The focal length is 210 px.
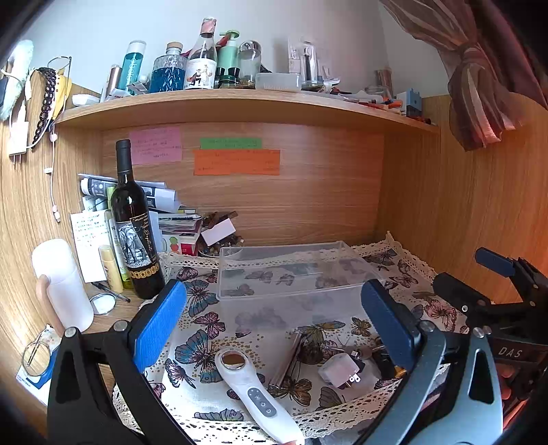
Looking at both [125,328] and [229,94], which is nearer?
[125,328]

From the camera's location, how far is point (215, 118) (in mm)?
402

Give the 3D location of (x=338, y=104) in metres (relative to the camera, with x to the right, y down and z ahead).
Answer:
(0.097, -0.178, 0.276)

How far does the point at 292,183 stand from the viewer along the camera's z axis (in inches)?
20.79

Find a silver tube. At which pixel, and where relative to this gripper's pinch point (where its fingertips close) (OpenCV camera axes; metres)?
[288,363], offset (0.018, 0.145, 0.091)

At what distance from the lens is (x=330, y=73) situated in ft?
1.380

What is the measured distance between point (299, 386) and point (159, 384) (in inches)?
6.73

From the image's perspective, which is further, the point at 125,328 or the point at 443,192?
the point at 443,192

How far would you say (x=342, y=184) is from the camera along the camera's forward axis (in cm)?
55.5

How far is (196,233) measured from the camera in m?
0.421

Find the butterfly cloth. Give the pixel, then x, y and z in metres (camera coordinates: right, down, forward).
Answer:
(202, 346), at (-0.100, 0.174, 0.243)

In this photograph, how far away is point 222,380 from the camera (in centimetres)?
19.5

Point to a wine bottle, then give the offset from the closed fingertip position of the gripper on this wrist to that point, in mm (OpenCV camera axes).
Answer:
(135,226), offset (-227, -26, 162)

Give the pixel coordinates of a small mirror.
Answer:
(103,303)

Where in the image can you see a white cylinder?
[62,281]

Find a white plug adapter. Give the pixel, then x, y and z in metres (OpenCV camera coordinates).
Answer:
[339,370], at (0.072, 0.166, 0.183)

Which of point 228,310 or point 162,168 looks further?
point 162,168

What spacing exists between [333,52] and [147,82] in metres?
0.496

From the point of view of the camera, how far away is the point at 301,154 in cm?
50.8

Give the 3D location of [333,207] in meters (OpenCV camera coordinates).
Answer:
(0.165, -0.036, 0.571)

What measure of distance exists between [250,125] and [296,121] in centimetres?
10.9

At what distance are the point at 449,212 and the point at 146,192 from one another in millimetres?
615

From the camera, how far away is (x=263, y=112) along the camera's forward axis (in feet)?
1.137
